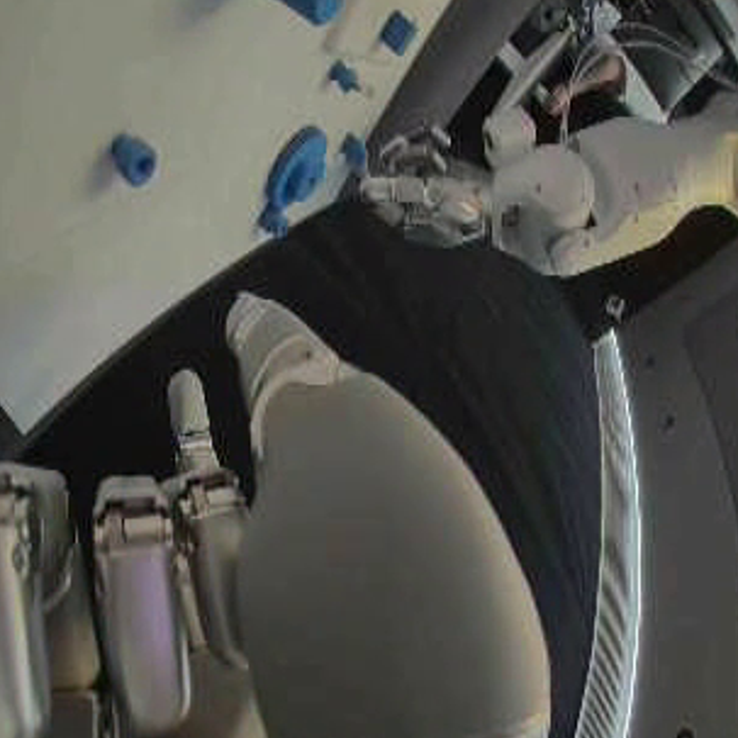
For my depth test, please say which of the spot at pixel (193, 84) and the blue gear at (295, 171) is the farther object. Use a full sentence.
For the spot at pixel (193, 84) versus the blue gear at (295, 171), the deeper object is the blue gear at (295, 171).

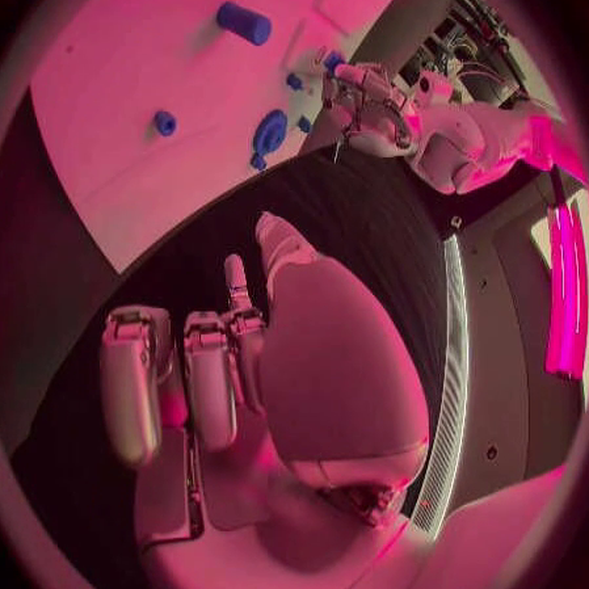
For my depth test, please say which of the spot at pixel (437, 256) and the spot at pixel (379, 286) is the farther object. Use a full sentence.
For the spot at pixel (437, 256) versus the spot at pixel (379, 286), the deeper object is the spot at pixel (437, 256).

